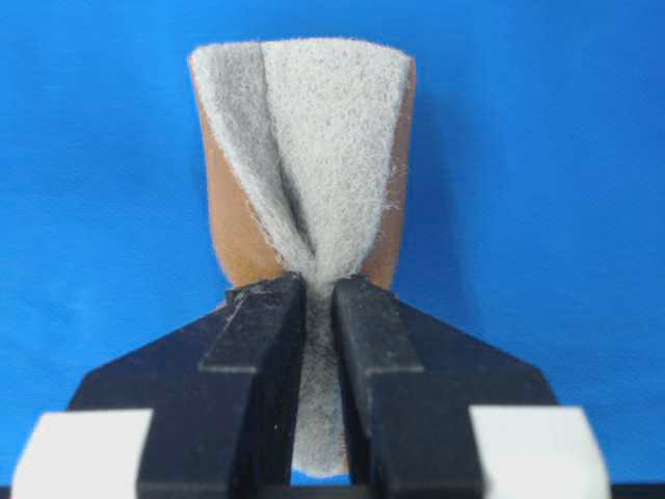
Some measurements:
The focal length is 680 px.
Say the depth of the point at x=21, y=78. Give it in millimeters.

194 millimeters

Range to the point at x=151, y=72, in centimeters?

19.4 centimeters

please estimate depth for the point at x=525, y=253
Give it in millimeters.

192 millimeters

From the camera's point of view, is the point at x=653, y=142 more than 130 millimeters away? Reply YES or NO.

YES

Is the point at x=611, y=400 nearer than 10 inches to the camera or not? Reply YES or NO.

YES

